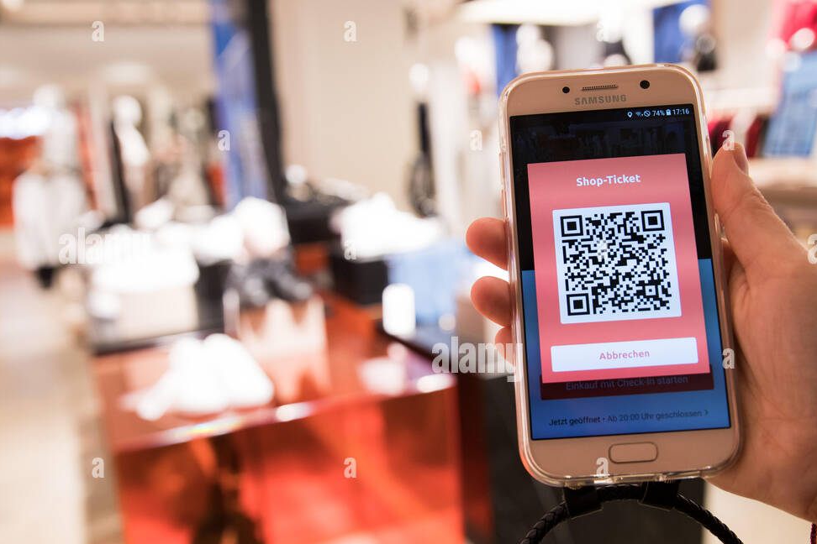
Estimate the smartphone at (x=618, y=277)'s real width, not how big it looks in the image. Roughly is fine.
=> 8 cm.
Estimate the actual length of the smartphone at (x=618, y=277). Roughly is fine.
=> 15 cm.
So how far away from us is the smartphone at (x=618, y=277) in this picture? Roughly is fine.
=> 36 cm.
